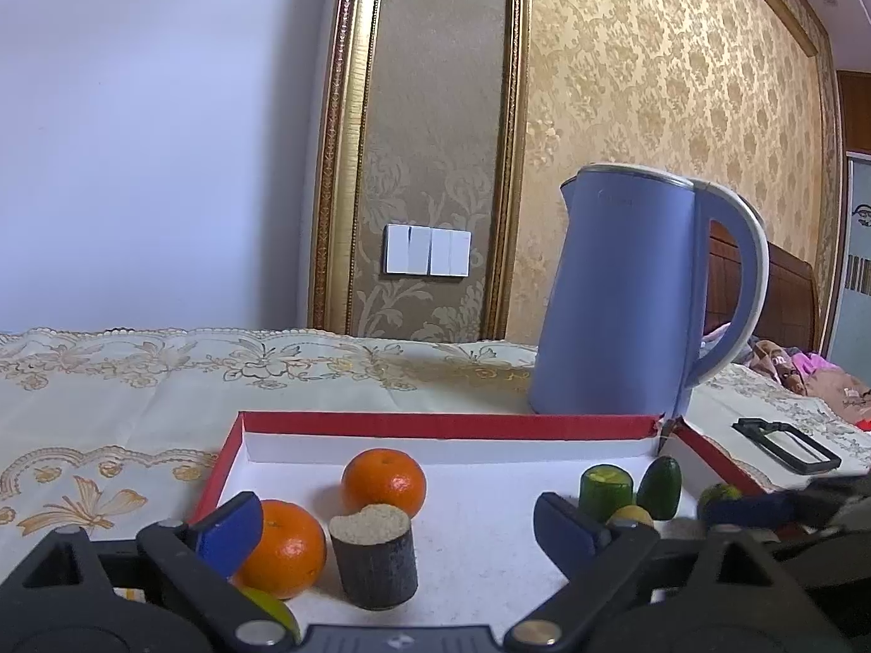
Operator: If a depth image from this camera shows near things brighter, would the tall blue kettle appear brighter than the dark cut cylinder @ (372, 541)?
Robot: no
Operator: Starting from the middle of the photo, should the arm slide left or right to avoid the tall blue kettle?
Robot: left
Operator: Hit the tall blue kettle from its left side, as seen in the image: would it move toward the picture's middle?
Robot: no
Operator: Starting at the camera, which would the arm touch after the longer straight move, the tall blue kettle or the dark cut cylinder @ (372, 541)?
Robot: the tall blue kettle
